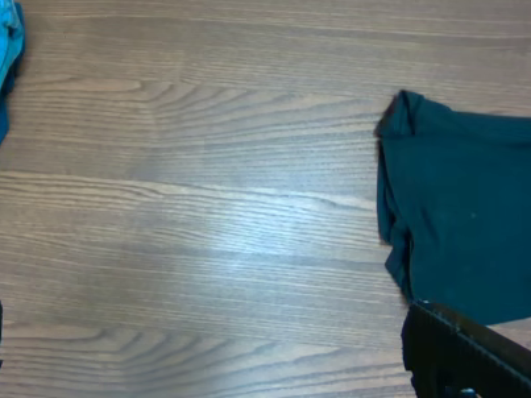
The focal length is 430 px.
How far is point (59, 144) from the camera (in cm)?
50.3
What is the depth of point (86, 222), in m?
0.481
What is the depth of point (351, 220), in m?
0.485
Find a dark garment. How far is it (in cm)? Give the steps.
Location: (501, 186)
Edge pixels: (502, 117), (502, 320)
Size in the image = 320 − 117 = 203 px
Physical size ≈ 23.3 cm
Distance from the camera = focal length × physical size / size in the image = 430 × 23.3 / 203 = 49.4 cm
